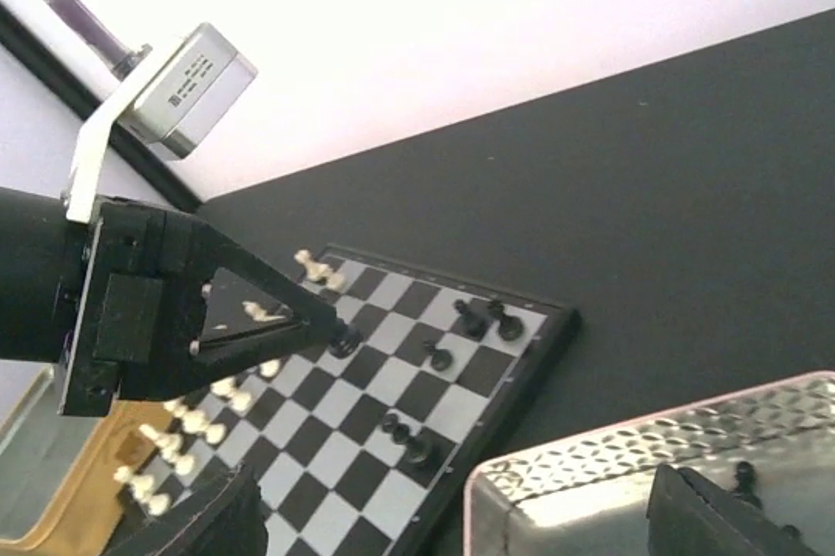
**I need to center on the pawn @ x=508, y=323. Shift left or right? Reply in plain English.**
Right, no doubt.

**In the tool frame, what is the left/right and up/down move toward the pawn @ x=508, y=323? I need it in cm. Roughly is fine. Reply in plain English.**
Move the gripper 4 cm to the right and 11 cm down.

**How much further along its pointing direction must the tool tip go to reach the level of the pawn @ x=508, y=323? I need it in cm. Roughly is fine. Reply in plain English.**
Something like 26 cm.

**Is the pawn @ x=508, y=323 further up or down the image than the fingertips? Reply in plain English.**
The pawn @ x=508, y=323 is further up in the image.

